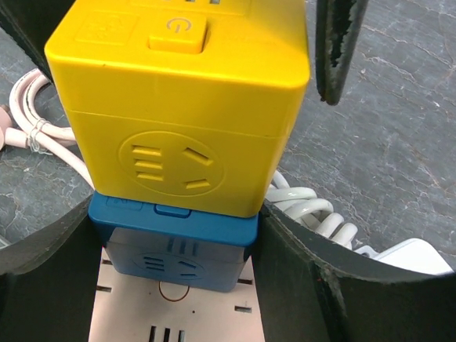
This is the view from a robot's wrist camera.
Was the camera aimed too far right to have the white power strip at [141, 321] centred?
yes

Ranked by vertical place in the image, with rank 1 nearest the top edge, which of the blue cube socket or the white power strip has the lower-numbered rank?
the blue cube socket

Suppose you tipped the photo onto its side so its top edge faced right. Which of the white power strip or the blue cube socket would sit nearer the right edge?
the blue cube socket

